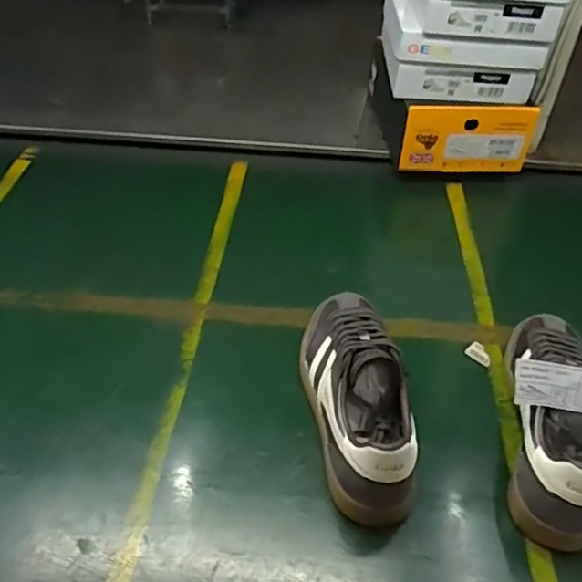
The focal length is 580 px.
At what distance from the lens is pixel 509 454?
566 mm

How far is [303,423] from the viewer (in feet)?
1.95

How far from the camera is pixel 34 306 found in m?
0.72

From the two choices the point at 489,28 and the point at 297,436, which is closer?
the point at 297,436

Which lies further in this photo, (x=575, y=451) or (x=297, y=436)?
(x=297, y=436)

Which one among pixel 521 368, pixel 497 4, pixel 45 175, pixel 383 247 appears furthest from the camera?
pixel 383 247

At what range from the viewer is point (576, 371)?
511 mm

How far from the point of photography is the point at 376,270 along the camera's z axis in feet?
3.37

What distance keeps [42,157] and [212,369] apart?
537 millimetres

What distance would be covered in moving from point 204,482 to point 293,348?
18.5 centimetres

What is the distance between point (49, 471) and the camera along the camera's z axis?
0.55 meters

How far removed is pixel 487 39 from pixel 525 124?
14.9 centimetres

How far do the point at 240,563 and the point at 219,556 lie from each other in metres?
0.02

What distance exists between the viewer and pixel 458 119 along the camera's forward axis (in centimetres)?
87.3

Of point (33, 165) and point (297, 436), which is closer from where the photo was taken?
point (297, 436)

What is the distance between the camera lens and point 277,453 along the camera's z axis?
56.9cm

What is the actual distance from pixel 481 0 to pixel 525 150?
0.24 m

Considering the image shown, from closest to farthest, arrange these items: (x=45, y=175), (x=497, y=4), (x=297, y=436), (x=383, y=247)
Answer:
(x=297, y=436), (x=497, y=4), (x=45, y=175), (x=383, y=247)

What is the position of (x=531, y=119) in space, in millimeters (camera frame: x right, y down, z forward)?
(365, -260, 888)

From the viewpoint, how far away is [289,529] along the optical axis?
512 millimetres

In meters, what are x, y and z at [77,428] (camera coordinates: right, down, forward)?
(-0.213, 0.137, 0.582)

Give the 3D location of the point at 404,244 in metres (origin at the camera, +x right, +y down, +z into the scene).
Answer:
(0.197, -0.080, 1.015)

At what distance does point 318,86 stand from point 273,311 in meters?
0.71
